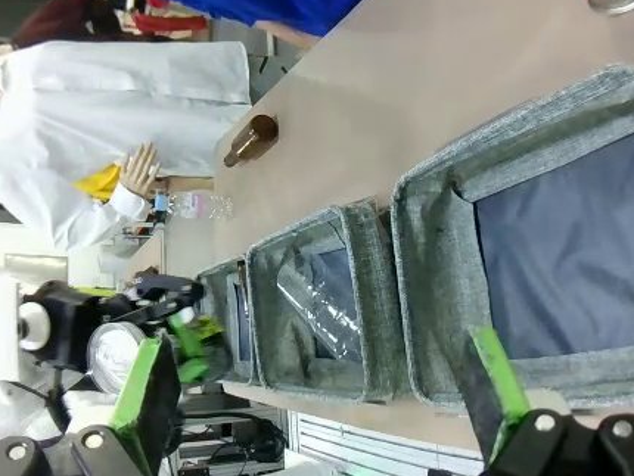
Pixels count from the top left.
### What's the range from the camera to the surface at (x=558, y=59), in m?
0.43

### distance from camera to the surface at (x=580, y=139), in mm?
398

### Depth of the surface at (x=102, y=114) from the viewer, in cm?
117

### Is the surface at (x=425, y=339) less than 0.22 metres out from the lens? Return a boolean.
false

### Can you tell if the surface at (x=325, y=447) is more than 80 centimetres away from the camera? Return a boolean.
true

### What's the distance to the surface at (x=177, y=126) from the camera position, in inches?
49

